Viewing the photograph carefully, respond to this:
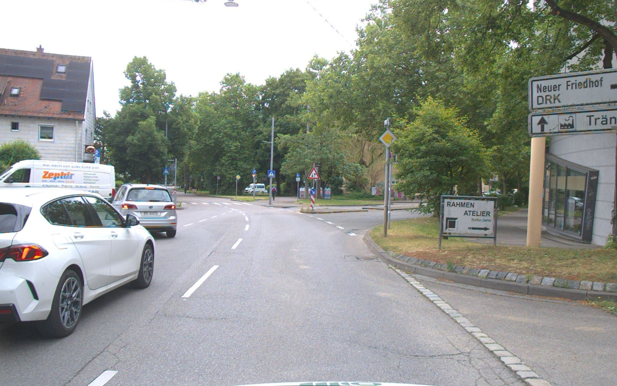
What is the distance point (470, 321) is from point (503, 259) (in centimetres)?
359

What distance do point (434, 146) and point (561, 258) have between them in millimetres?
6034

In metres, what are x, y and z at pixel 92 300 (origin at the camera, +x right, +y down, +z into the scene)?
(-2.53, 1.21, 5.93)

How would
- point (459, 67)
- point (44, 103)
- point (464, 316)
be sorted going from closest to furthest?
point (464, 316), point (459, 67), point (44, 103)

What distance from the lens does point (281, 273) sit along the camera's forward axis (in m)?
9.53

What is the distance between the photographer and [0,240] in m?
4.49

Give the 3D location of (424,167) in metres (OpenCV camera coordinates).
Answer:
(3.06, -0.60, 14.29)

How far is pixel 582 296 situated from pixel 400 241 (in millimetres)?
6939

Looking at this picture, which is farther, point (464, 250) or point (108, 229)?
point (464, 250)

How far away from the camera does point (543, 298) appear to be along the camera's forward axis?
7.29 metres

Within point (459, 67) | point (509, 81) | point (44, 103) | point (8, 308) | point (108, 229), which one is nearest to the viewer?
point (8, 308)

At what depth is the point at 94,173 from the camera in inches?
1140

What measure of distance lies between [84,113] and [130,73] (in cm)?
796

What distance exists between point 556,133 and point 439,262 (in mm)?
2933

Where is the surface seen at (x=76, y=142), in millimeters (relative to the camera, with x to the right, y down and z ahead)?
(-19611, -3681, 42842)

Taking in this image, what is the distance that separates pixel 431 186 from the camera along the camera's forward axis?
566 inches

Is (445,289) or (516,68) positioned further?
(516,68)

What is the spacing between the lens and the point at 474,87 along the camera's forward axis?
1310 cm

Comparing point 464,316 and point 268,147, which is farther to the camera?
point 268,147

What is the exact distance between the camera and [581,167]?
757 inches

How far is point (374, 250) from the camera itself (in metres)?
13.3

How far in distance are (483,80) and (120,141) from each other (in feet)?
139

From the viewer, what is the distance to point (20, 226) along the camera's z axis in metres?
4.78
